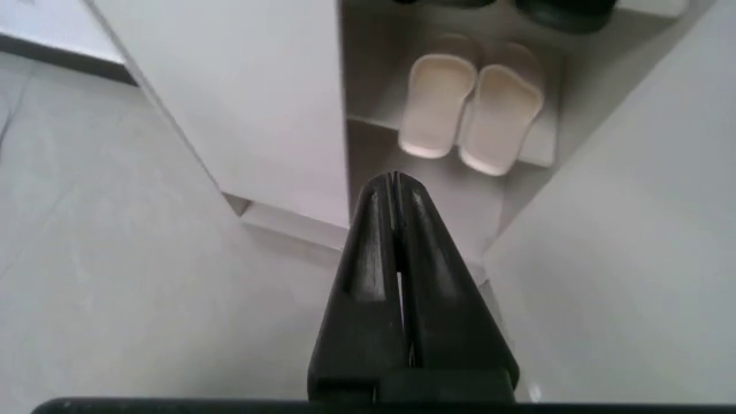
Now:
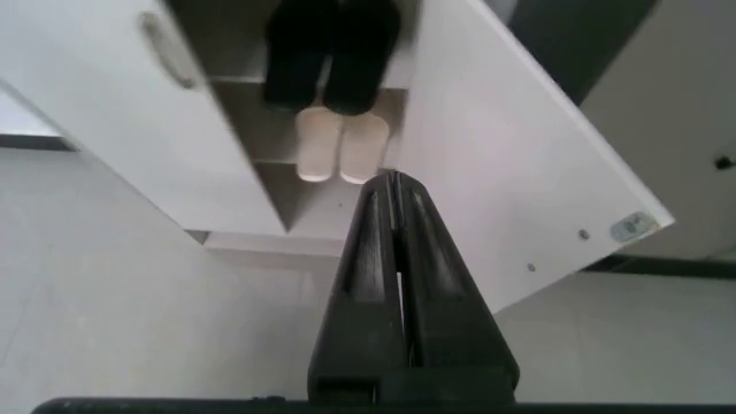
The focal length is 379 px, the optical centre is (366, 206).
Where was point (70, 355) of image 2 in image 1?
[57, 314]
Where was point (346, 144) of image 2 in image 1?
[474, 115]
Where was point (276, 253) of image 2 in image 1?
[325, 247]
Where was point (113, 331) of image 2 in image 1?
[112, 297]
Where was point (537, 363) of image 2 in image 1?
out of view
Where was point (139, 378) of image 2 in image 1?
[128, 364]
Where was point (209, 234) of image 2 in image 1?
[251, 204]
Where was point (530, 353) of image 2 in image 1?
out of view
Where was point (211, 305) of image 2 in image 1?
[233, 293]
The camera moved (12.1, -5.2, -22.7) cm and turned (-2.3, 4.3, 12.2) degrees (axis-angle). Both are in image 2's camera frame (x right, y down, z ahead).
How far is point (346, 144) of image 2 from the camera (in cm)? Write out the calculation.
Match in image 1: (474, 115)
Lens distortion: small
Without the rotation = (474, 115) rotated by (2.3, -4.3, -12.2) degrees = (422, 83)
Disparity in x = 422 - 346 = 76 px
Pixels from centre = 422 - 366 = 56 px
Depth = (focal length × move right - pixels from centre × move ahead) / disparity = (379 × 12.1 - 56 × (-22.7)) / 76 = (4585.9 - (-1271.2)) / 76 = 5857.1 / 76 = 77.1 cm
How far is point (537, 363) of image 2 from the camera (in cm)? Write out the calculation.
Match in image 1: out of view, so can't triangulate
Depth ≈ 99.2 cm
